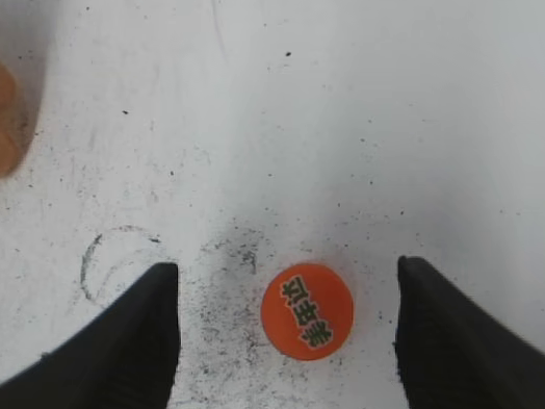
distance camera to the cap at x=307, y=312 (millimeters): 154
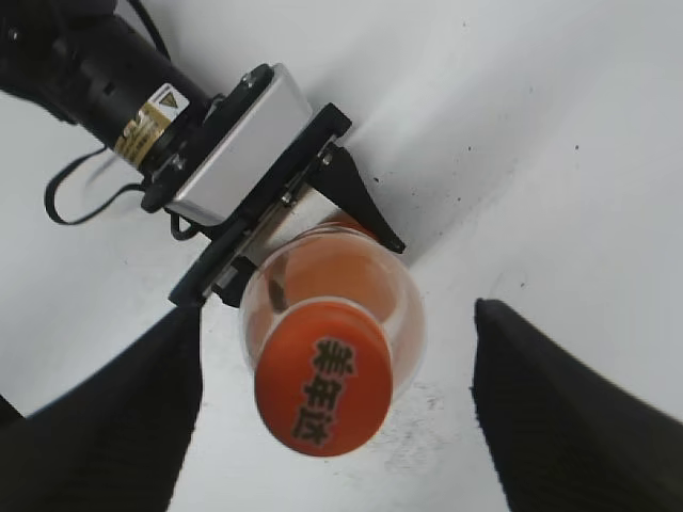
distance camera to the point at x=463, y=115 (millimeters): 335
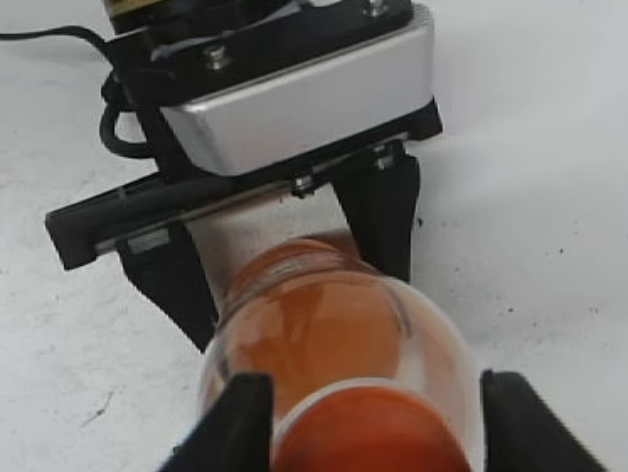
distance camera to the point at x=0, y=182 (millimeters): 341
